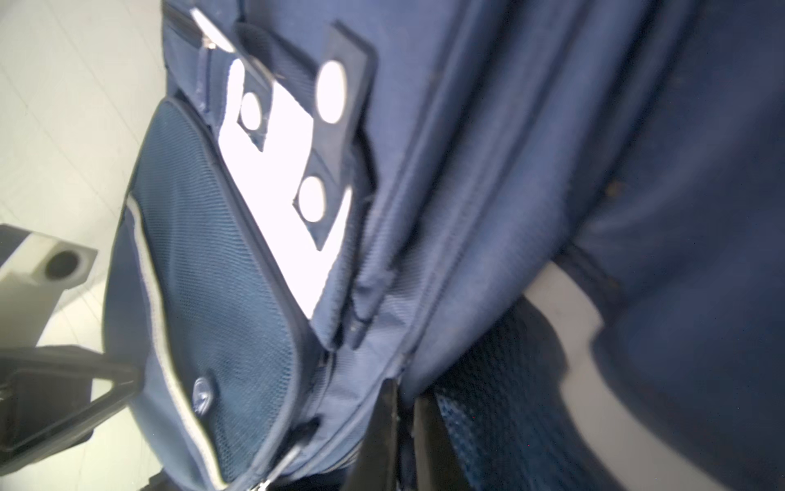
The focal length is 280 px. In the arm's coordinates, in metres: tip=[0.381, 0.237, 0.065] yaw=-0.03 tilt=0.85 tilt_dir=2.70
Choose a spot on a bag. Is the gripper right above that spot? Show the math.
Bag: pixel (295, 278)
Spot straight below the gripper: (400, 394)
Offset right in the image: about -0.046 m
Offset up in the image: about 0.032 m
Image right, in the arm's axes = (cos(yaw), sin(yaw)) = (cos(-0.03), sin(-0.03)) = (1.000, -0.030)
Image up, in the arm's axes = (-sin(yaw), cos(yaw)) = (0.030, 1.000)
Move = offset right * image right + offset up * image up = -0.046 * (1.000, -0.030) + 0.032 * (0.030, 1.000) = (-0.045, 0.033) m
Target = tip + move = (0.381, 0.237) + (-0.045, 0.033) = (0.336, 0.270) m
Distance to move = sqrt((-0.045)^2 + 0.033^2) = 0.056 m
Lined up (within 0.02 m)? 0.056 >= 0.02, so no
